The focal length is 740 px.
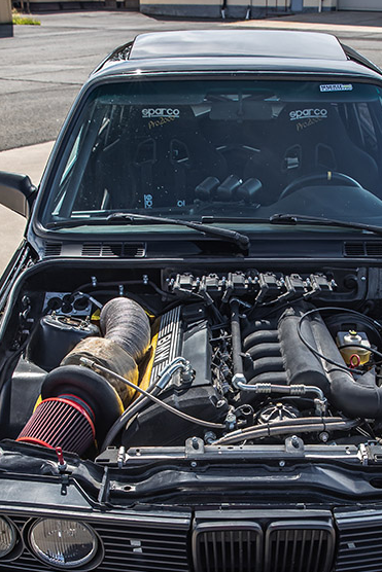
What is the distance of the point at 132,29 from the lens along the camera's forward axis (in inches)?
1088

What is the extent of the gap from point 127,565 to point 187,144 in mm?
2148

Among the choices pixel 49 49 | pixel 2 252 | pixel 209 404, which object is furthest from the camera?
pixel 49 49

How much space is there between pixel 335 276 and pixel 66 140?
4.64 feet

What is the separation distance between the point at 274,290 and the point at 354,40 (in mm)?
21190

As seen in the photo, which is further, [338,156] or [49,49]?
[49,49]

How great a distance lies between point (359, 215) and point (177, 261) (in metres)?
0.84

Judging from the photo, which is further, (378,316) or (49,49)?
(49,49)

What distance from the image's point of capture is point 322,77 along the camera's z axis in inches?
139

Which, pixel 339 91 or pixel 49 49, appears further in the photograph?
pixel 49 49

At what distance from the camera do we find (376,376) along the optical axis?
259cm

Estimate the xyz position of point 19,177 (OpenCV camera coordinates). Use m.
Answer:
(-0.82, -0.51, 3.77)

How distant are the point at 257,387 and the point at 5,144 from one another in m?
8.63

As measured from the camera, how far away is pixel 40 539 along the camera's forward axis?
1.99 meters

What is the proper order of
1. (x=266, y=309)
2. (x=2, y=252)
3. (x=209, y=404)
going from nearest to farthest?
(x=209, y=404), (x=266, y=309), (x=2, y=252)

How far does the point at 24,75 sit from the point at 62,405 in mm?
14738

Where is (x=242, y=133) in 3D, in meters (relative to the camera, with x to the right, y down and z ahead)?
(0.25, -0.71, 3.60)

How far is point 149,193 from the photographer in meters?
3.43

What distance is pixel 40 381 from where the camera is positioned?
8.83 feet

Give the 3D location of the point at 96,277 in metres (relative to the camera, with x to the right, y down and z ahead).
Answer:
(-0.39, -0.03, 3.13)

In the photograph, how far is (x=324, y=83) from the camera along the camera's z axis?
3542 mm

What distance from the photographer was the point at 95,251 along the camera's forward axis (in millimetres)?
3134

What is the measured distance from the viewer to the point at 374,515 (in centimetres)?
186
